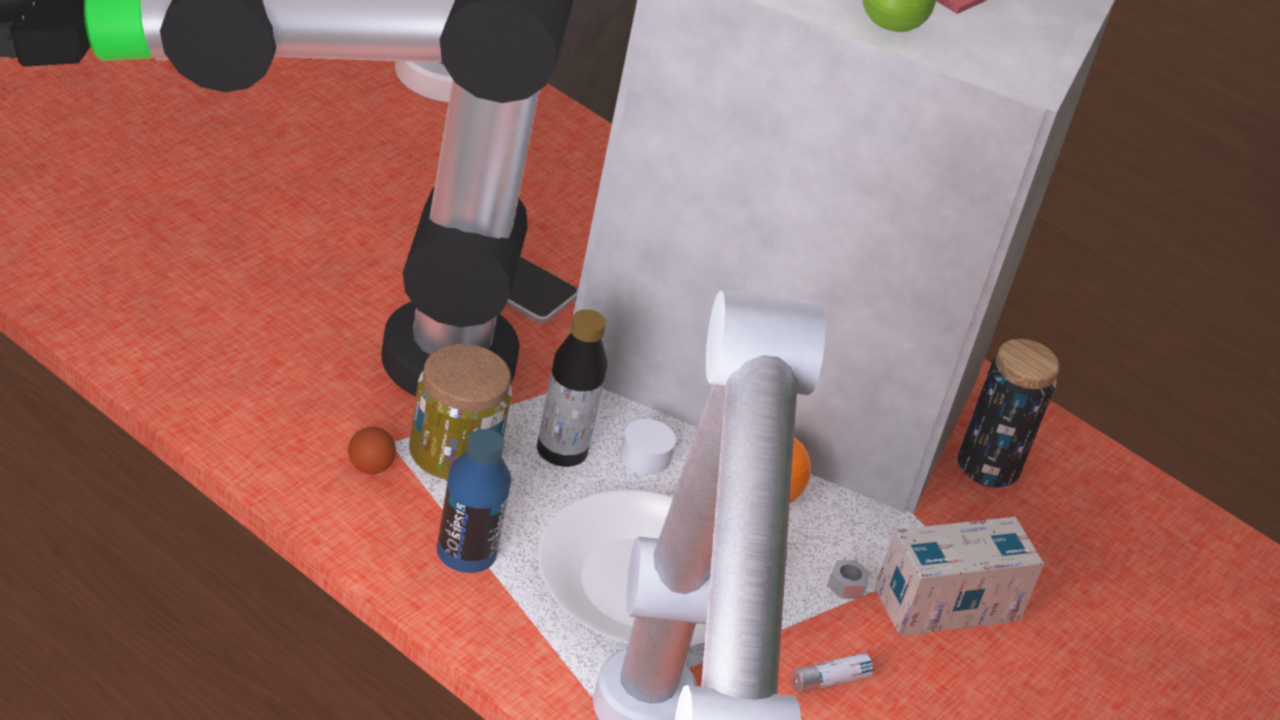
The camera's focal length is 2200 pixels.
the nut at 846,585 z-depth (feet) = 6.4
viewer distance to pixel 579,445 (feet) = 6.6
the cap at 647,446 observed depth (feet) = 6.7
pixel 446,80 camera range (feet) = 8.0
